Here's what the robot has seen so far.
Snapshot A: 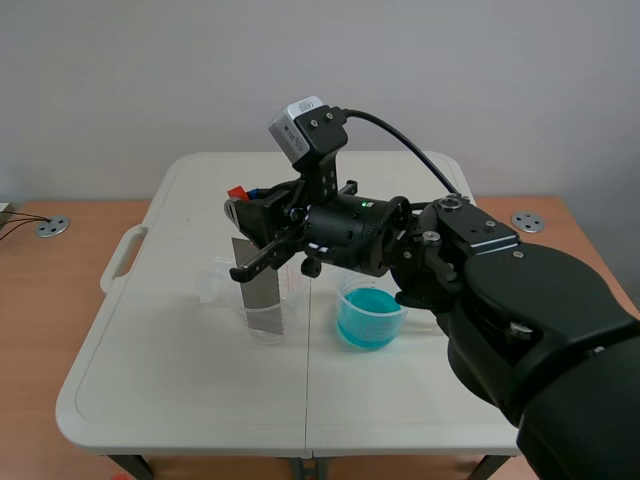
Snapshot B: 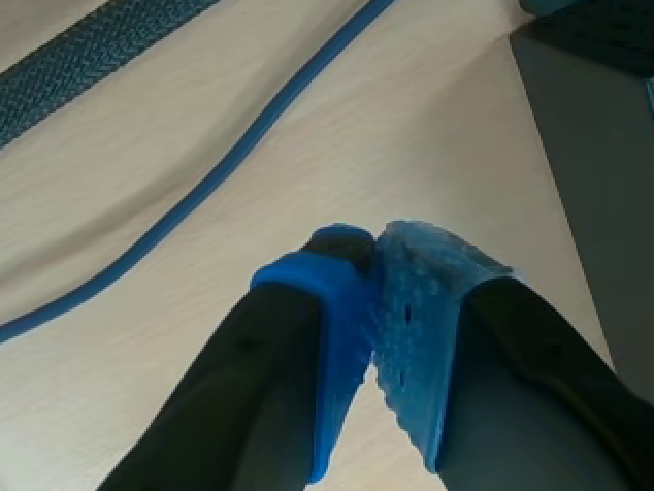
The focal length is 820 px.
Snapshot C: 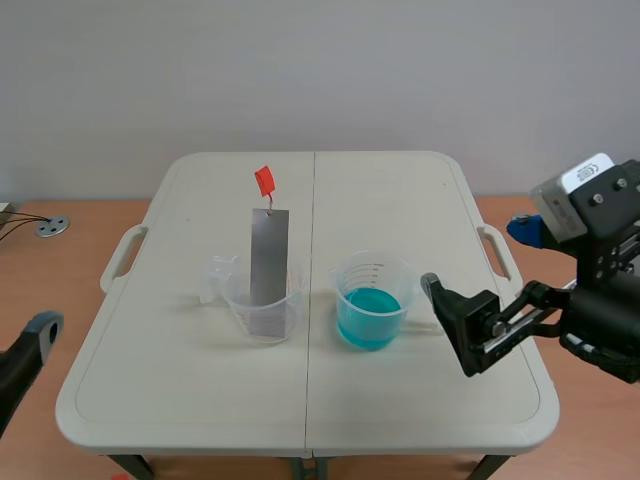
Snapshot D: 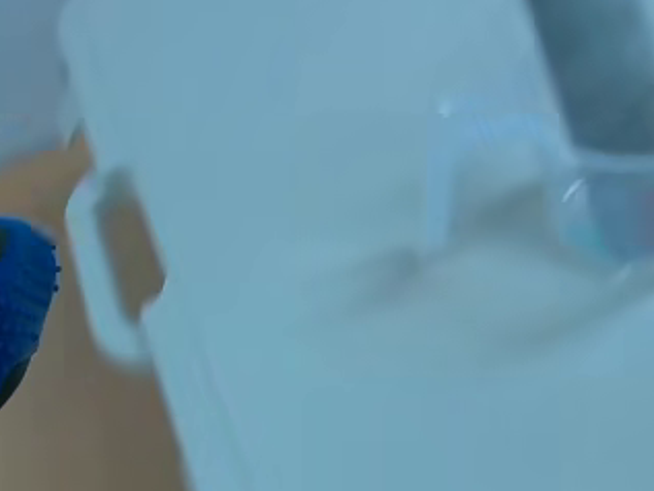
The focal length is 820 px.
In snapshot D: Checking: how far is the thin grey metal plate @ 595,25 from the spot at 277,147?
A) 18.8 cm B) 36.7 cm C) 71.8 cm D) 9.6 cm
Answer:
A
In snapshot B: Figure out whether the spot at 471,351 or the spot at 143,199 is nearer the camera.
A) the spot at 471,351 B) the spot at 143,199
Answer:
A
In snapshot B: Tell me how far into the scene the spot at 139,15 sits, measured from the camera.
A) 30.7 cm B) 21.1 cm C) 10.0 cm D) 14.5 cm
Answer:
B
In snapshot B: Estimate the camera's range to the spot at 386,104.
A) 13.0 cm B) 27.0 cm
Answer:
B
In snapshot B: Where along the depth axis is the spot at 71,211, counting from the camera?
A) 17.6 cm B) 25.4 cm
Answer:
B
